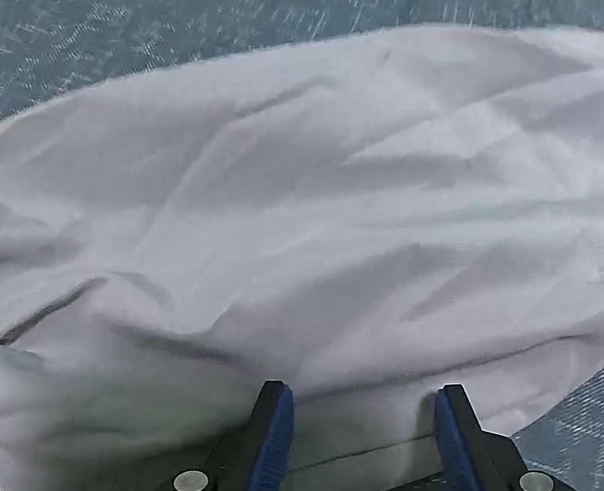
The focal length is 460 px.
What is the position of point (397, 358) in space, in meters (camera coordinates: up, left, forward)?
(-0.031, -0.026, 0.122)

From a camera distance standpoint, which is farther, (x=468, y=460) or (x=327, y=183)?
(x=327, y=183)

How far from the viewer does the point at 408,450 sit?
0.383 feet

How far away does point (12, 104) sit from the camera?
5.89 inches

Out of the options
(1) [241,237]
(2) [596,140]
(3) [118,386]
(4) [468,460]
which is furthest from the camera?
(2) [596,140]

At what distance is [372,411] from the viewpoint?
12.0cm

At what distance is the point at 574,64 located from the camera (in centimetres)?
16.4

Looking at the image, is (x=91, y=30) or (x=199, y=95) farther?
(x=91, y=30)

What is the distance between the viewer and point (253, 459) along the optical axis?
84 mm

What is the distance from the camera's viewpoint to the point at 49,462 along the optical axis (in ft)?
0.322

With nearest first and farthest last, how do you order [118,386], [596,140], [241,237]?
[118,386], [241,237], [596,140]

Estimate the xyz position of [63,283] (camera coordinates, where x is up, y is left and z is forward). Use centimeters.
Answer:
(-0.9, 6.6, 11.5)

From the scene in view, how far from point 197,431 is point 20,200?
0.283 ft

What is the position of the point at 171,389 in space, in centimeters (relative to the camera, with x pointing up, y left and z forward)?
(-3.6, 3.4, 11.2)

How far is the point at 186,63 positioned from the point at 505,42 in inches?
4.93

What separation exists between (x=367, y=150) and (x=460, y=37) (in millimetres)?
66

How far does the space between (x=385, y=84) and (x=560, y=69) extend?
8.2cm

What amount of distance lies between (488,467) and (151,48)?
0.599 feet

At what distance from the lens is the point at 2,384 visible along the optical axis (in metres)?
0.101

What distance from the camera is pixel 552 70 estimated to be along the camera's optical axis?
0.161m

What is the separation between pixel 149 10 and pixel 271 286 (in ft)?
0.478

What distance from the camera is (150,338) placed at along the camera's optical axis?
0.369 feet

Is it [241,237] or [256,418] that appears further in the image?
[241,237]
